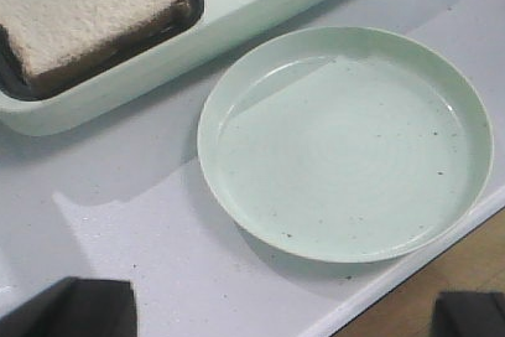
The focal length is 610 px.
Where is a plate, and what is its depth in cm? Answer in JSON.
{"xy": [344, 139], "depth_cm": 39.9}
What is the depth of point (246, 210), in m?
0.372
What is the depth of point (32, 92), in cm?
35.7
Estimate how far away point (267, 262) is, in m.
0.359
